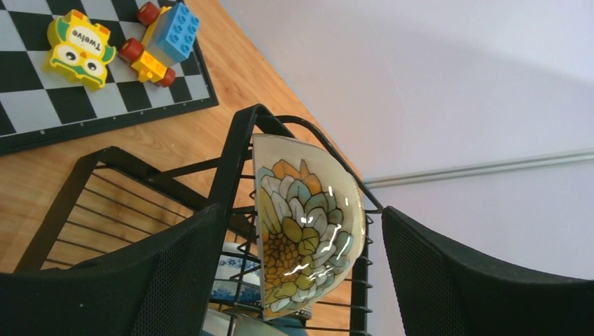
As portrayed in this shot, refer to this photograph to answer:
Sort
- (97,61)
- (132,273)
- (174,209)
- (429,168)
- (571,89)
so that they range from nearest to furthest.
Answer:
(132,273) < (97,61) < (174,209) < (571,89) < (429,168)

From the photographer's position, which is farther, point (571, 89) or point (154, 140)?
point (571, 89)

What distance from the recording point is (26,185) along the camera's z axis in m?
0.277

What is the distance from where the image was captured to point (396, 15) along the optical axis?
55.0 cm

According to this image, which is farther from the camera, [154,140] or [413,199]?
[413,199]

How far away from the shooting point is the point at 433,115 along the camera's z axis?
784mm

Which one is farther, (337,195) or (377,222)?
(377,222)

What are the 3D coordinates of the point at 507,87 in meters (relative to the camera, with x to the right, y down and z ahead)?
(0.462, -0.189, 0.673)

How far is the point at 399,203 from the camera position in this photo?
3.472ft

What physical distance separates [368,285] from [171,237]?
0.243 meters

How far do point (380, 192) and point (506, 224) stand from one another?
0.398 m

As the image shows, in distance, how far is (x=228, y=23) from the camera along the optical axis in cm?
57.2

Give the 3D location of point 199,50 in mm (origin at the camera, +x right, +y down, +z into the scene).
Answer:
(-160, -187, 468)

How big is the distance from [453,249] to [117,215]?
14.28 inches

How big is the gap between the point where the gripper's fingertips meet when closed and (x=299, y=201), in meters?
0.004

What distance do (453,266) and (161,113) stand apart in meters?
0.402

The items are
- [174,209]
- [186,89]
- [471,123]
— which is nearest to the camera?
[174,209]

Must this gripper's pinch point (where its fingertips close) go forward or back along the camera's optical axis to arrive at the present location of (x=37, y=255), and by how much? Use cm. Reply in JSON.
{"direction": "forward", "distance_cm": 10.9}

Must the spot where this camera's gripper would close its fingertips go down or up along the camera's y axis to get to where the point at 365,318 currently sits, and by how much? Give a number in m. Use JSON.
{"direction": "down", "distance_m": 0.124}

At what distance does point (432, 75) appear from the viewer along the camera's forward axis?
665 mm

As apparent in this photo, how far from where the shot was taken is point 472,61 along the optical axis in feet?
2.042

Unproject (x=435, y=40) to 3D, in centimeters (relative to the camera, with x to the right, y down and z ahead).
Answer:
(26.1, -25.6, 58.9)

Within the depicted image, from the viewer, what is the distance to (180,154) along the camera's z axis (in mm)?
434

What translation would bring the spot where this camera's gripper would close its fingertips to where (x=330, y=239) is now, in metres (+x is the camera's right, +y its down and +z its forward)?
(0.015, 0.016, 0.004)

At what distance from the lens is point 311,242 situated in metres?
0.147

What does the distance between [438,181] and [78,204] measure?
3.272 feet

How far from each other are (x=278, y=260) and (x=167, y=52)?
1.029ft
